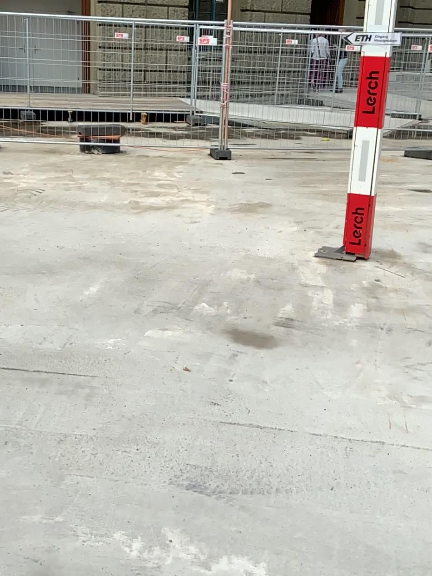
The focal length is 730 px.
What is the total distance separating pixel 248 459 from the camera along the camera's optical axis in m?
2.77

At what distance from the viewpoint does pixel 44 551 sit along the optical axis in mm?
2196

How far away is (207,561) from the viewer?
221 cm

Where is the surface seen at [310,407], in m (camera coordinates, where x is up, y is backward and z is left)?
(-0.52, -3.19, -0.40)

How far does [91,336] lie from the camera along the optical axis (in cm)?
379

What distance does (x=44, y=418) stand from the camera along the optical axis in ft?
9.67

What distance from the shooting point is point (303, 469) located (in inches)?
107

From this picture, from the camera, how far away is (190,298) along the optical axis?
14.6 ft

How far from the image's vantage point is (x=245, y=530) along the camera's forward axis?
236 centimetres

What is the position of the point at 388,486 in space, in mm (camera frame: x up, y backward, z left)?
(-700, -2645, -608)

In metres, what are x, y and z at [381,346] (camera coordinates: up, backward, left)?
(-0.31, -3.93, -0.88)

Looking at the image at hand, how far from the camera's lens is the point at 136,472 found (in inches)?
103

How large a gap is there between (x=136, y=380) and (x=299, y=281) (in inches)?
74.9
